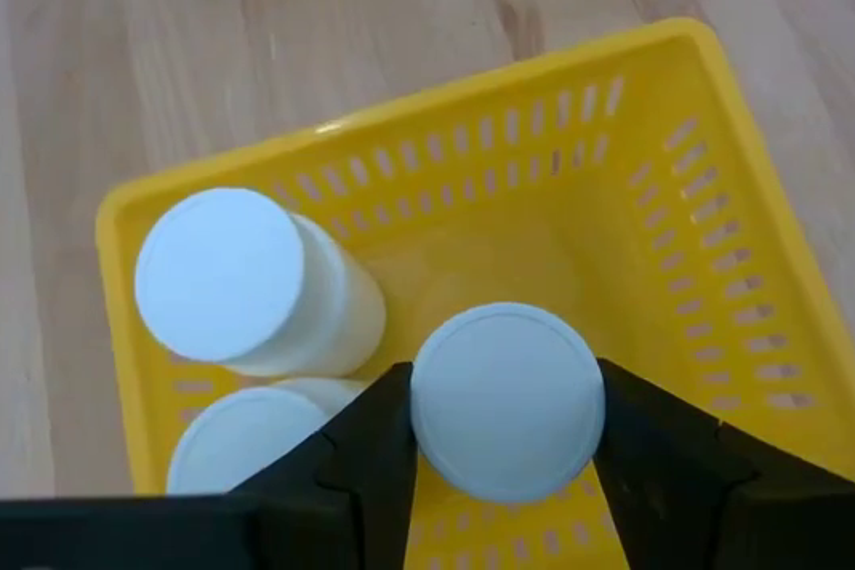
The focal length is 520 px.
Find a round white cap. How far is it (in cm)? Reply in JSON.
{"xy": [505, 377], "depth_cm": 8.4}
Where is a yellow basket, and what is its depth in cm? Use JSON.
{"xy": [559, 184], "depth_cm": 16.3}
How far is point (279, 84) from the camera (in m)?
0.180
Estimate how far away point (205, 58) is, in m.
0.185
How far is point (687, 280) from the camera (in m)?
0.143
